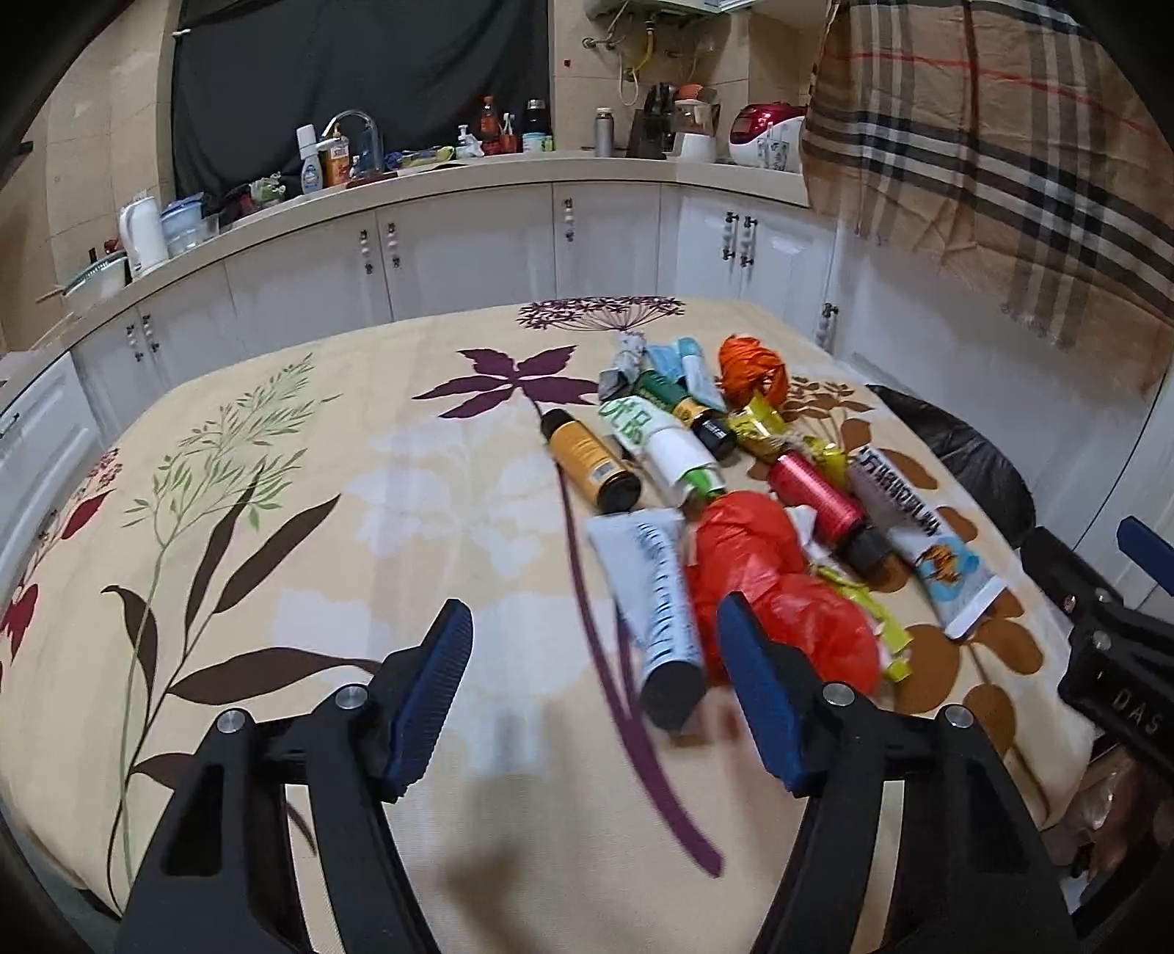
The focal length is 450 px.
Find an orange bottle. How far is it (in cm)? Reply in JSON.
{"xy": [588, 463], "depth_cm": 20.5}
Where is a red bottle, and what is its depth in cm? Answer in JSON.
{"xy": [822, 500], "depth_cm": 18.6}
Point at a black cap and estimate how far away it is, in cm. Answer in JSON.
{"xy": [673, 698], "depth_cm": 11.3}
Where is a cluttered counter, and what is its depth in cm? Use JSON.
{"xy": [367, 169], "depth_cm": 106.8}
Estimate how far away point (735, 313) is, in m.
0.421
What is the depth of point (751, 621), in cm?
9.8
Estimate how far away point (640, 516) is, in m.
0.189
